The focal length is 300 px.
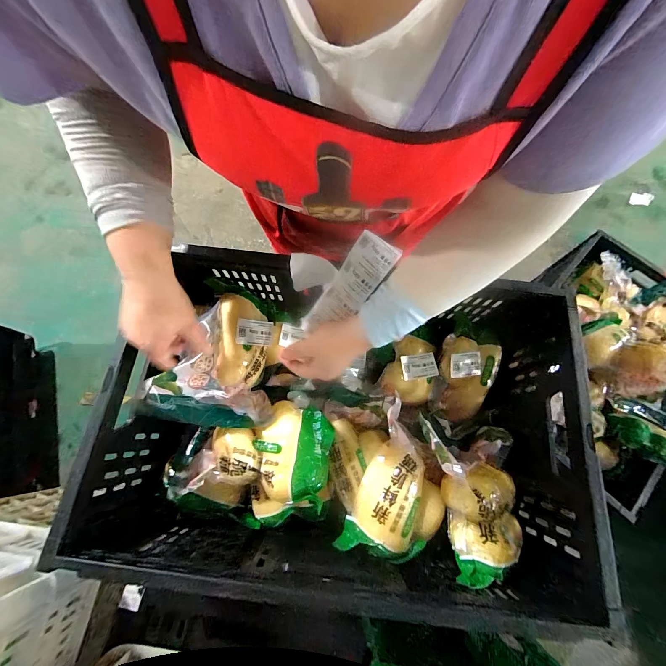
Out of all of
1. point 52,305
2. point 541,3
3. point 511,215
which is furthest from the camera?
point 52,305

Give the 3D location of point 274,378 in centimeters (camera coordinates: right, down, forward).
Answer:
(-10.0, 7.8, 52.0)

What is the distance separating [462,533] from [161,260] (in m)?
0.505

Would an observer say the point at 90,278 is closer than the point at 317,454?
No

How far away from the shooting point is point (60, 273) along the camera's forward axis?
1.363 metres

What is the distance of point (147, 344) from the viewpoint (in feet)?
1.118

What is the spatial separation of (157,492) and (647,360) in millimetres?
941

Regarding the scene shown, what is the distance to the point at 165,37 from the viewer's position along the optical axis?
16.2 cm

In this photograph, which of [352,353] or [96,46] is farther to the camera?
[352,353]

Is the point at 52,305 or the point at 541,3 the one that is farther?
the point at 52,305

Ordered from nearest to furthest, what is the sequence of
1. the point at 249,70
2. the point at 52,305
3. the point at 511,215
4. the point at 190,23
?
the point at 190,23
the point at 249,70
the point at 511,215
the point at 52,305

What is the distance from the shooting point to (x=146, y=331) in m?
0.338

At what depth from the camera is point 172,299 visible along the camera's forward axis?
35.0 cm

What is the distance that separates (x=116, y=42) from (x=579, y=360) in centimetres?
53.0

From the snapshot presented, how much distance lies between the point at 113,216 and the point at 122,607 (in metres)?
0.593

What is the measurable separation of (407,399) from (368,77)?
1.429ft

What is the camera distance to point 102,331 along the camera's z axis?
53.38 inches

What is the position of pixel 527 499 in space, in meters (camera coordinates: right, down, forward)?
(0.293, 0.252, 0.456)

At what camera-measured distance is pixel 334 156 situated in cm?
20.2

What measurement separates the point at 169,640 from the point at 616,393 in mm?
938

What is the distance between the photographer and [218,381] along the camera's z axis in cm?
47.0

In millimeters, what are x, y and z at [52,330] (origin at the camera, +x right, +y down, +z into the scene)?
(-1159, -10, 1249)

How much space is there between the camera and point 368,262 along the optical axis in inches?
16.20
